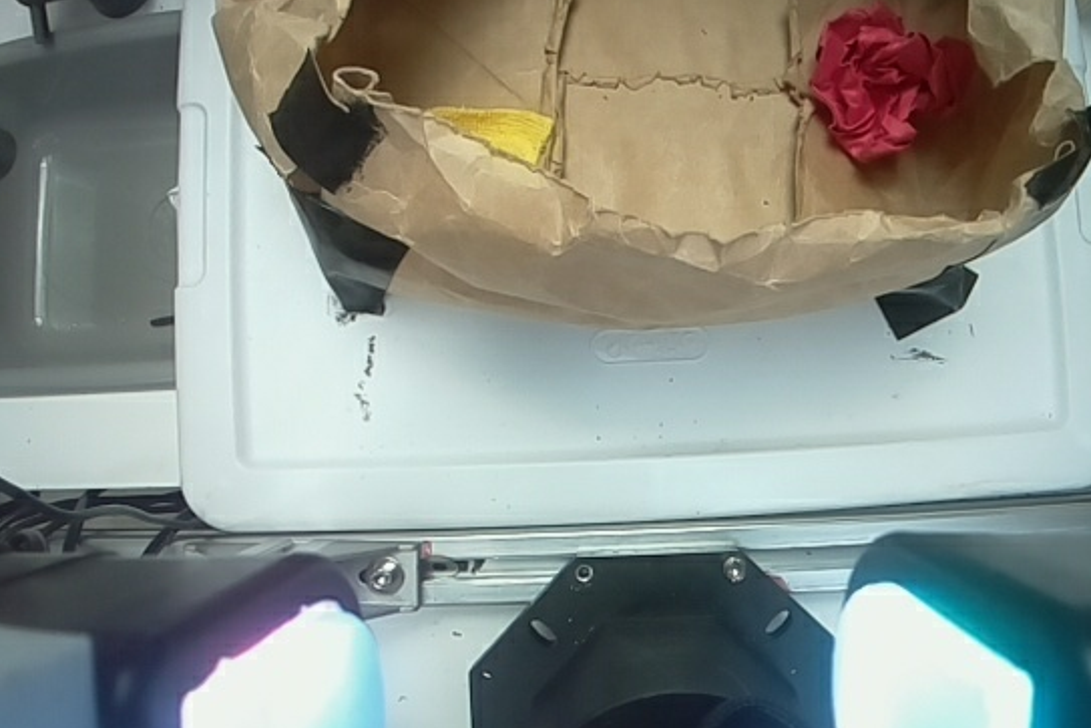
**Question:** Of the sink and the red paper, which sits deeper in the scene?
**Answer:** The sink.

**Question:** teleop here, will the red paper fit between the pads at 100 mm open? Write 1 for yes and 0 for no.
**Answer:** 1

